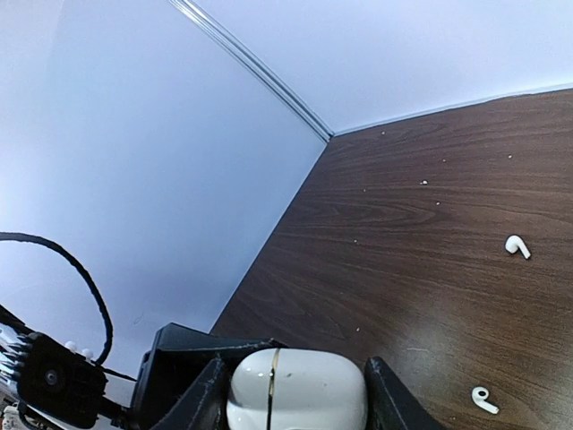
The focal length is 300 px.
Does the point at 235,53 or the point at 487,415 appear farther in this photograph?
the point at 235,53

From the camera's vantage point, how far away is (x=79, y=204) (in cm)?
53.3

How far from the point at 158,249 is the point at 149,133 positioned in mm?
257

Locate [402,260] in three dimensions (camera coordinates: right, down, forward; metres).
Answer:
(0.146, 0.062, 0.378)

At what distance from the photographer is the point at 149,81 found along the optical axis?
1.973ft

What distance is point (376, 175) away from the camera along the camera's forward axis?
0.54 metres

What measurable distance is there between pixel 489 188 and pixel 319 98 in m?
0.50

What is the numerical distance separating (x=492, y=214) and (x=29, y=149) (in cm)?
82.3

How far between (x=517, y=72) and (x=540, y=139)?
0.14m

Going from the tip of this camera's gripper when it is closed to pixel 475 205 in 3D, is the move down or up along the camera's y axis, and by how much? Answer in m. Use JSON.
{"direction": "up", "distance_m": 0.064}

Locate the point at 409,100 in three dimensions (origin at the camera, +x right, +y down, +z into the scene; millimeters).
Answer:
(241, -228, 556)

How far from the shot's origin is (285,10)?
1.715 feet

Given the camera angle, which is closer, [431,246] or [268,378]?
[268,378]

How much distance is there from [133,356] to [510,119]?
0.87 m

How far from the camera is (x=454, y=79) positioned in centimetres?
44.4

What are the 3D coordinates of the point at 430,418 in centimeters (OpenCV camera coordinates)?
(3.3, 4.9, 5.5)

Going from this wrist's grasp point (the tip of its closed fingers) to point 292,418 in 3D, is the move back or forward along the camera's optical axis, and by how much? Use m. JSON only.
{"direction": "back", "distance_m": 0.022}

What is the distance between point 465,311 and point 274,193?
57.1 centimetres

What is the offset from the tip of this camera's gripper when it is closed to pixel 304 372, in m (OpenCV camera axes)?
(0.002, -0.009, -0.012)

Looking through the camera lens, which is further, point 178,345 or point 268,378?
point 178,345

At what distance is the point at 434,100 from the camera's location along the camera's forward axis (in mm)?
514

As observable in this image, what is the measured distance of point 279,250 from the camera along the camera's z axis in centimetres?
63.2

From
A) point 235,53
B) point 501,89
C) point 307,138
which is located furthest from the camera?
point 307,138

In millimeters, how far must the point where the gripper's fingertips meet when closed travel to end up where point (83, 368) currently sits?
119

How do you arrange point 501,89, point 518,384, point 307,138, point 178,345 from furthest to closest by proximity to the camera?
point 307,138 > point 501,89 > point 518,384 > point 178,345

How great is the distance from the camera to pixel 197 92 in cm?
66.3

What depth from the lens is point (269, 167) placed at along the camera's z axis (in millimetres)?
765
